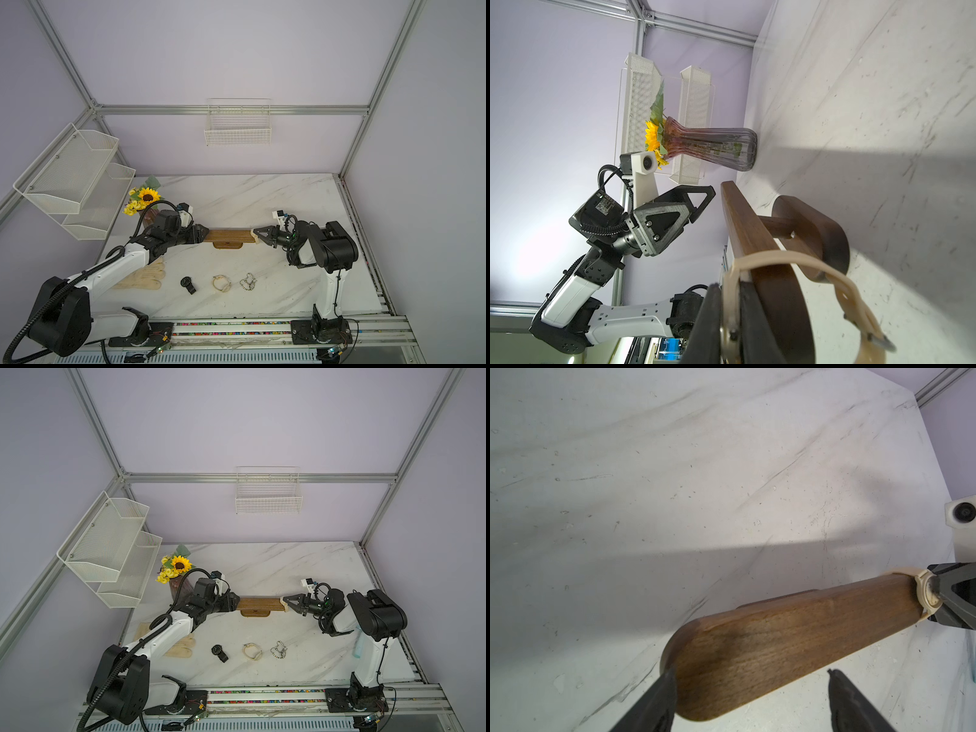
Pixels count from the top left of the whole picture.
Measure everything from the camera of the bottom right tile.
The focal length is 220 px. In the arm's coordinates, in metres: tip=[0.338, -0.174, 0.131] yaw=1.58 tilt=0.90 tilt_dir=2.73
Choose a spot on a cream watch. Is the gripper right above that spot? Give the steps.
Cream watch: pixel (927, 593)
Going straight down, the gripper lands at: (732, 673)
Offset right in the picture ≈ 0.192 m
Offset up in the picture ≈ 0.055 m
Picture right, in the arm's axes = (cos(yaw), sin(yaw)) = (cos(1.58), sin(1.58)) = (-0.009, 1.000)
Picture up, in the arm's axes = (-sin(yaw), cos(yaw)) = (-1.000, -0.009)
Move = offset right × picture right + offset up × picture up = 0.192 × (-0.009, 1.000) + 0.055 × (-1.000, -0.009) = (-0.057, 0.192) m
Goal = tip + move = (0.338, -0.174) + (-0.057, 0.192) = (0.281, 0.018) m
Distance to move = √((-0.057)² + 0.192²) = 0.200 m
Lined up (within 0.02 m)? 0.200 ≥ 0.02, so no
